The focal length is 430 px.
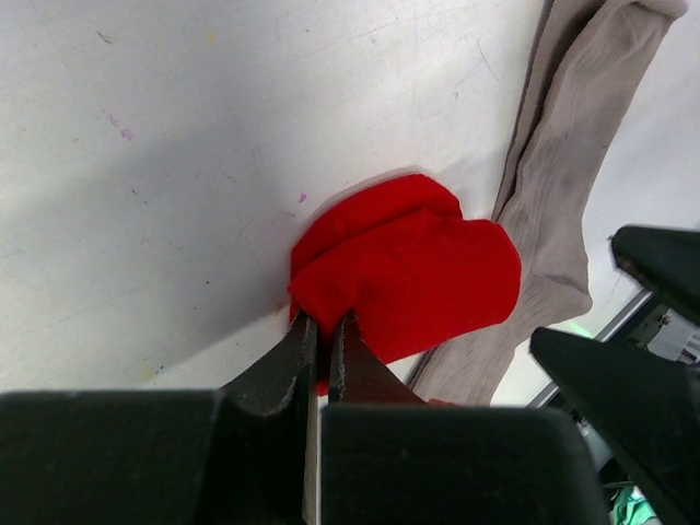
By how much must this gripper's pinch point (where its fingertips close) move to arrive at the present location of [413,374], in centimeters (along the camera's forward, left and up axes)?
(7.9, -4.1, -4.1)

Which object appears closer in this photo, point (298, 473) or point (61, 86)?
point (298, 473)

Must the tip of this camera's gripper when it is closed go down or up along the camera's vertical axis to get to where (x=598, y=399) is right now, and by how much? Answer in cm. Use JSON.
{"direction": "down", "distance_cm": 3.2}

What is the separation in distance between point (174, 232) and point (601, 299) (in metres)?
0.35

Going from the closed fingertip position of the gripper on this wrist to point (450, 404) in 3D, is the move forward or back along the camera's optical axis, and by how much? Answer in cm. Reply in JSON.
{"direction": "forward", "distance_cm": 9.7}

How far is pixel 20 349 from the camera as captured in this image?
11.1 cm

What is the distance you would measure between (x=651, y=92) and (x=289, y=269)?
24.5 centimetres

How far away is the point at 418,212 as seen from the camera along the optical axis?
15.7cm

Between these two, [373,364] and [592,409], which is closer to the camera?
[373,364]

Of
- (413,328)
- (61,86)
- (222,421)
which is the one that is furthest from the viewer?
(413,328)

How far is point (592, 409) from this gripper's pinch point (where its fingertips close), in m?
0.10

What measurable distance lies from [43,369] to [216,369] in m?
0.05

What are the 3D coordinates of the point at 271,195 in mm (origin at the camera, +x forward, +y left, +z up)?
(134, 24, 22)

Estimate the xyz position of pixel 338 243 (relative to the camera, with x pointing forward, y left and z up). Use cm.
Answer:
(14.9, 0.3, 0.8)

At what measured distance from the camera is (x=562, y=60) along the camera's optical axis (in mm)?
171

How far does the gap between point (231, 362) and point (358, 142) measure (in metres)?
0.09

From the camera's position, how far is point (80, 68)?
93 millimetres

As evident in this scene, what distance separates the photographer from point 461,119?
0.553 ft

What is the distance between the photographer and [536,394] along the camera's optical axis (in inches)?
14.13

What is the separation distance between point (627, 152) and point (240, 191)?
0.831 feet

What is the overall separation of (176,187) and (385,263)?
67mm

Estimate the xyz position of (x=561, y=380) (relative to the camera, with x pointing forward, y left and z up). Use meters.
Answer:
(0.160, -0.080, -0.043)

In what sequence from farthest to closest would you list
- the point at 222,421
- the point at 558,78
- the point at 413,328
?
the point at 558,78
the point at 413,328
the point at 222,421

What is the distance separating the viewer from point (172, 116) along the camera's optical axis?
10.8 cm

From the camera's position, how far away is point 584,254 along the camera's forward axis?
0.845 feet

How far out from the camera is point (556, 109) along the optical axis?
182mm

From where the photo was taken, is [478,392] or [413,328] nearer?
[413,328]
